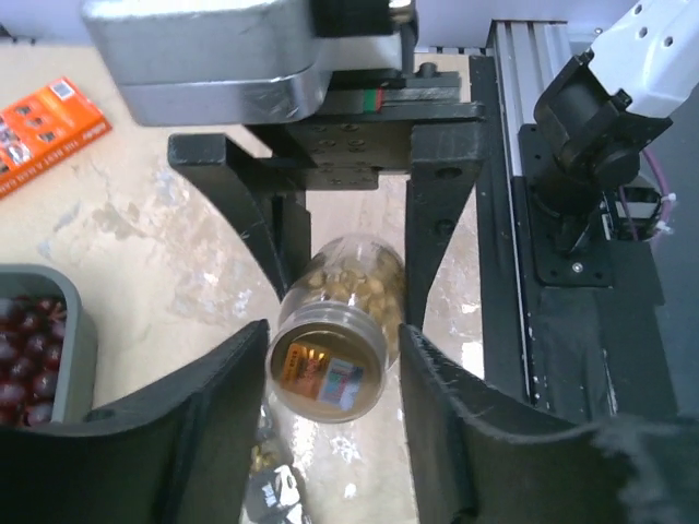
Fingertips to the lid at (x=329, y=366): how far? The gap is 1.4 centimeters.
